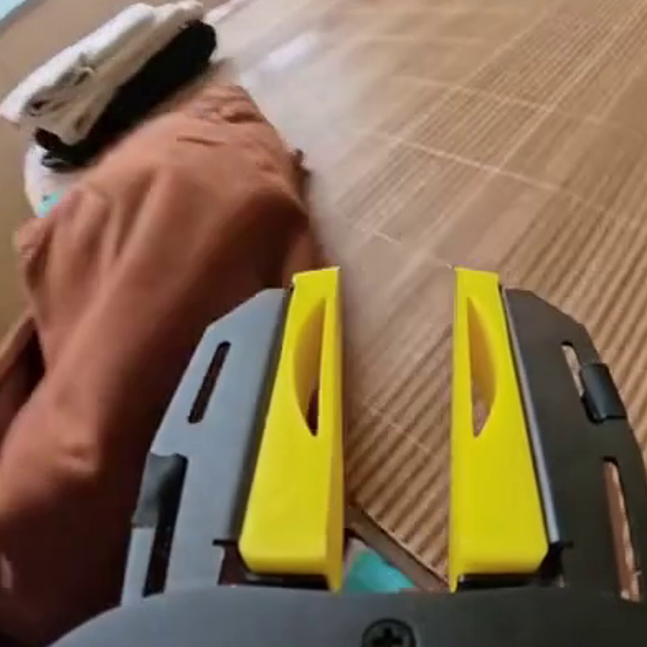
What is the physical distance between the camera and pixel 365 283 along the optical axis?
0.922ft

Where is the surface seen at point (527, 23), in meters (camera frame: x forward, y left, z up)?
(0.386, -0.209, 0.316)

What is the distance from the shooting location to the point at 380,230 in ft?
0.985

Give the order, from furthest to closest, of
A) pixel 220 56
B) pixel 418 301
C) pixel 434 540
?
pixel 220 56 → pixel 418 301 → pixel 434 540

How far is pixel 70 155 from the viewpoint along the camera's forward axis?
0.639 m

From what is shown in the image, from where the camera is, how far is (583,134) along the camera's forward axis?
27.3 cm

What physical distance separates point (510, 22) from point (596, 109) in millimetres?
203

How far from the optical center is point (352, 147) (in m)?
0.369

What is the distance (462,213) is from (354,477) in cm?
17.5

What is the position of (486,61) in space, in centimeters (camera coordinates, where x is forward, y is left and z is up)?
(37.1, -15.0, 24.8)

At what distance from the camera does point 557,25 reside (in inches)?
14.38

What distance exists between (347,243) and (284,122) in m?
0.214

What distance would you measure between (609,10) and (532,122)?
0.235m

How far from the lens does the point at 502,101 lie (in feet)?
1.076

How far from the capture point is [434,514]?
0.636ft

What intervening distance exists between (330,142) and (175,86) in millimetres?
447

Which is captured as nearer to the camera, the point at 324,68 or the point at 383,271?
the point at 383,271

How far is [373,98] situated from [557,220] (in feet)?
0.788

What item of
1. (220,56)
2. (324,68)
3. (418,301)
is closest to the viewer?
(418,301)

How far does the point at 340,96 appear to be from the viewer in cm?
43.1

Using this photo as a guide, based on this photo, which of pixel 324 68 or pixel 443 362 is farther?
pixel 324 68

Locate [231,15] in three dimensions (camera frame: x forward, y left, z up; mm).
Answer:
(833, 214, 643)
